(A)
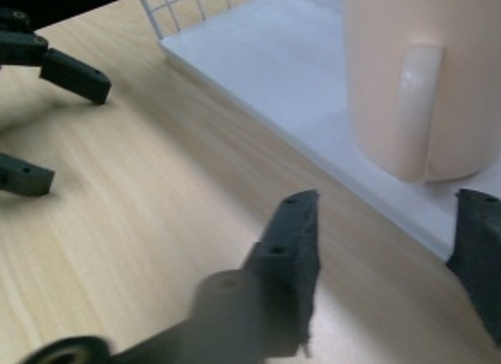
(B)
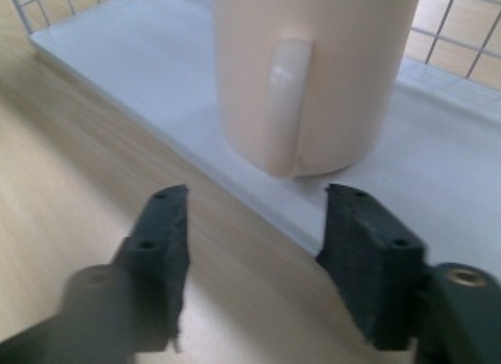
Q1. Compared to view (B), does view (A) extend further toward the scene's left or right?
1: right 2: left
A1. 2

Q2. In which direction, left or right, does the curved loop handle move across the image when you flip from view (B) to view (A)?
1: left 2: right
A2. 2

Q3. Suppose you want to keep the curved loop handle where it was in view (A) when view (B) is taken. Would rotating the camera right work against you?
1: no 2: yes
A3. 2

